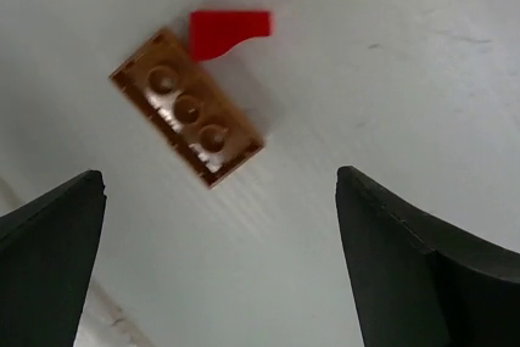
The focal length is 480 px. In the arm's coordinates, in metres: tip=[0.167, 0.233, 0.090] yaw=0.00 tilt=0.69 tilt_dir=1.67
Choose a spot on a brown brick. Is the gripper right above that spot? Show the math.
Brown brick: at (188, 108)
Where the gripper would land: (235, 139)
Offset right in the image ≈ -0.020 m
Offset up in the image ≈ 0.013 m
Image right, in the arm's axes = (cos(yaw), sin(yaw)) = (cos(0.00), sin(0.00)) = (1.000, 0.000)
Image up, in the arm's axes = (-sin(yaw), cos(yaw)) = (0.000, 1.000)
Move = offset right * image right + offset up * image up = -0.020 * (1.000, 0.000) + 0.013 * (0.000, 1.000) = (-0.020, 0.013) m
Goal = tip + move = (0.167, 0.233) + (-0.020, 0.013) = (0.147, 0.246) m
Distance to move = sqrt((-0.020)^2 + 0.013^2) = 0.024 m
Lined up (within 0.02 m)? 0.024 >= 0.02, so no
